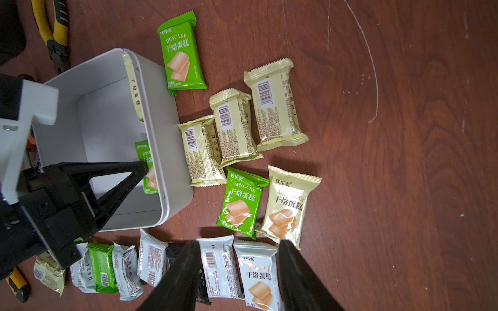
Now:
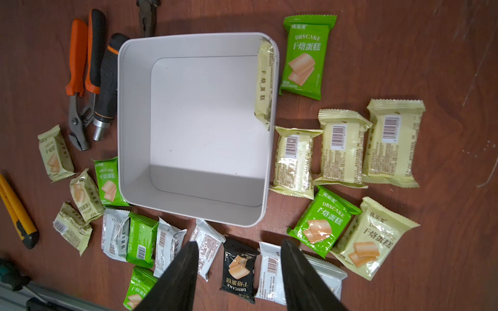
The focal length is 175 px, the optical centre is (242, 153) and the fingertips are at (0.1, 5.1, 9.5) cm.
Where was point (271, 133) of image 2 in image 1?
[151, 132]
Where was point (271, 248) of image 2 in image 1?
[207, 242]
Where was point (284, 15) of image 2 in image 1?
[158, 26]
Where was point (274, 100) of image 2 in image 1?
[145, 102]
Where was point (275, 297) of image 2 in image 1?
[222, 292]
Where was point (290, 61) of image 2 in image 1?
[168, 62]
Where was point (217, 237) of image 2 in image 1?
[158, 245]
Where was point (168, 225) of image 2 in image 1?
[119, 246]
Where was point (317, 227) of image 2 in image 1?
[236, 209]
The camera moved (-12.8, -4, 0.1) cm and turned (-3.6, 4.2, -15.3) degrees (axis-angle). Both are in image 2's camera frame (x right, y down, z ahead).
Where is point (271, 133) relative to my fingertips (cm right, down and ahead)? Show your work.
Match in image 1: (151, 132)
Lens distortion: small
Without the rotation = (151, 132) rotated by (3.6, -4.2, 15.3) degrees = (144, 93)
Parallax in x = 144 - 271 = -127 px
Pixels from centre = 144 - 242 = -98 px
Depth = (focal length × move right - pixels from centre × move ahead) / parallax = (175 × (-12.8) - (-98) × 0.1) / (-127) = (-2240 - (-9.8)) / (-127) = -2230.2 / (-127) = 17.6 cm
Right of the camera = (x - centre x) × depth / focal length = (271 - 242) × 17.6 / 175 = 2.9 cm
Down from the camera = (y - centre y) × depth / focal length = (133 - 153) × 17.6 / 175 = -2.0 cm
Offset = (right, down, depth) - fingertips = (2.9, -2.0, 17.6) - (0.1, 5.1, 9.5) = (2.8, -7.1, 8.1) cm
Would the fingertips close on that exact spot? no
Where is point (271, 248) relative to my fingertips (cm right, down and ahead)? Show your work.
Match in image 1: (207, 242)
Lens distortion: small
Without the rotation = (207, 242) rotated by (3.6, -4.2, 15.3) degrees = (174, 217)
Parallax in x = 174 - 271 = -97 px
Pixels from centre = 174 - 242 = -68 px
Depth = (focal length × move right - pixels from centre × move ahead) / parallax = (175 × (-12.8) - (-68) × 0.1) / (-97) = (-2240 - (-6.8)) / (-97) = -2233.2 / (-97) = 23.0 cm
Right of the camera ≈ 3.8 cm
Down from the camera ≈ 11.6 cm
Offset = (right, down, depth) - fingertips = (3.8, 11.6, 23.0) - (0.1, 5.1, 9.5) = (3.7, 6.5, 13.5) cm
Would the fingertips close on that exact spot? no
